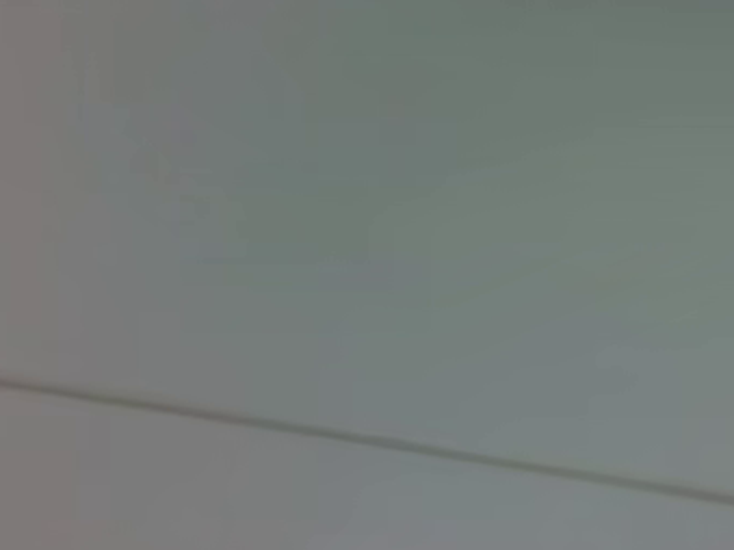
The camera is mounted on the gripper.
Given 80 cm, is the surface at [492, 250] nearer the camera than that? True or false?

true

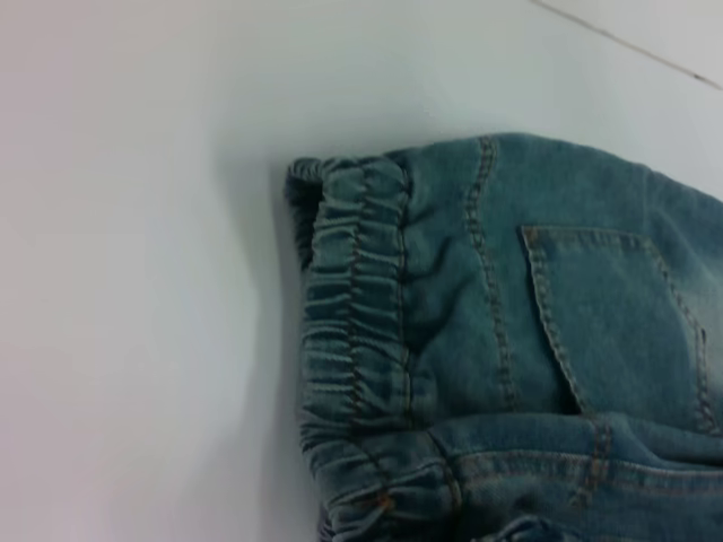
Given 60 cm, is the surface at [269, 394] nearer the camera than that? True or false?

true

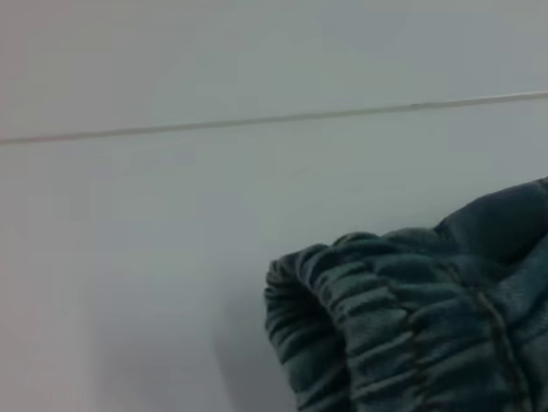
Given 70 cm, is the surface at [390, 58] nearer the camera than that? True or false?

true

